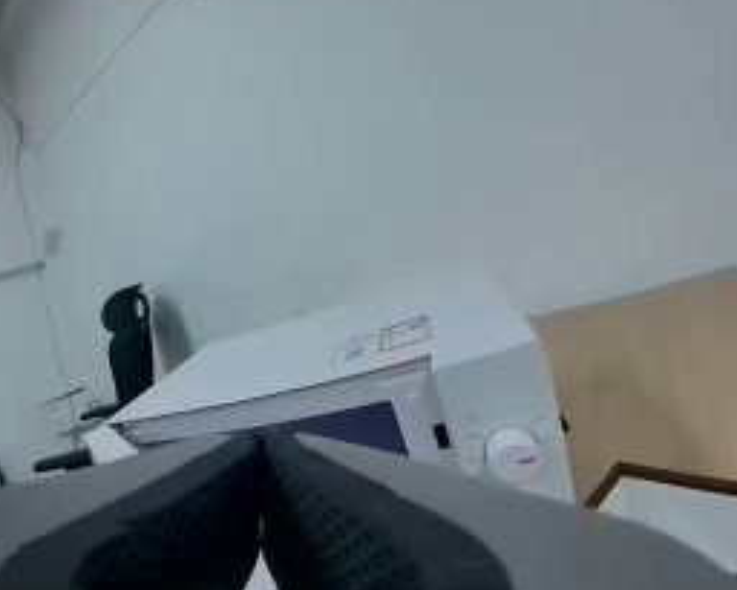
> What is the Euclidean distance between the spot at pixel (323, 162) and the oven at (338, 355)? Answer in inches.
Roughly 38.5 inches
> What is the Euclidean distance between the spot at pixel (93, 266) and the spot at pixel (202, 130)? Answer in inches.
Roughly 45.8 inches
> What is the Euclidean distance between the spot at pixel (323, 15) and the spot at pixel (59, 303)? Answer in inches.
Roughly 93.8 inches
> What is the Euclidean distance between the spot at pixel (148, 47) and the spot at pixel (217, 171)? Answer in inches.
Roughly 25.3 inches
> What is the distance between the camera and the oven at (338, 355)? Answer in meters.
Roughly 0.442 meters
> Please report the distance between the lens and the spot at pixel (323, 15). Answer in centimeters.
Roughly 112.8 centimeters
